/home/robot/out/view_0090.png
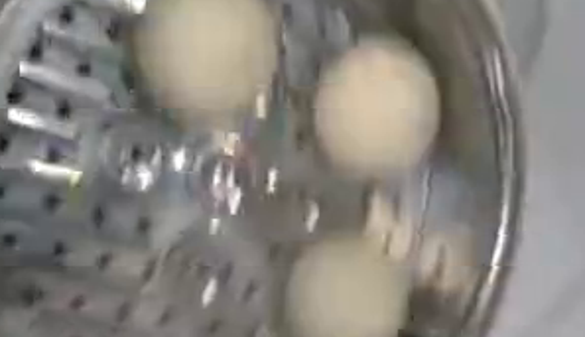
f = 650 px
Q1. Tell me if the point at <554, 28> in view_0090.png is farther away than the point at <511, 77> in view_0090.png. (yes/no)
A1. Yes

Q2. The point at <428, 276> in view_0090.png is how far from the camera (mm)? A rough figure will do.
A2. 384

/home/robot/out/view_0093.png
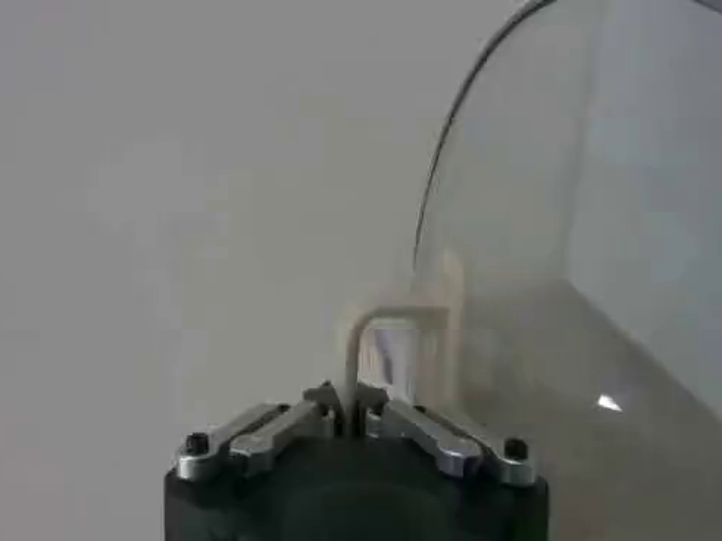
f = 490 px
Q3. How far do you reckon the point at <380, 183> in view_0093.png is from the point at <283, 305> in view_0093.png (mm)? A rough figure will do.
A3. 188

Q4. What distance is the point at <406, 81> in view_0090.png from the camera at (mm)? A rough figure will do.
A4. 351

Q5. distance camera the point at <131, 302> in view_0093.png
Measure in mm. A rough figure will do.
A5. 573

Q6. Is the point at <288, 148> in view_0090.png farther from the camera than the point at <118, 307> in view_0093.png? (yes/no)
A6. No

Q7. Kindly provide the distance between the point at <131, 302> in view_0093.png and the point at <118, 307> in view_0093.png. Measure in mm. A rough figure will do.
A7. 18

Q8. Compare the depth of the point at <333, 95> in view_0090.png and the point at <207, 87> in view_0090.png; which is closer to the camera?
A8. point at <207, 87> in view_0090.png

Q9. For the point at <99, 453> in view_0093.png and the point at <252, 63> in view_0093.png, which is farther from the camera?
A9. point at <99, 453> in view_0093.png

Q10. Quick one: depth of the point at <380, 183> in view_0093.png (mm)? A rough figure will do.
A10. 573

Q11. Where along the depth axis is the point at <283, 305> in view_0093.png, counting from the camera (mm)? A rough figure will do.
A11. 591

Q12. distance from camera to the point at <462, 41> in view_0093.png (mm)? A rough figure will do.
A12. 519

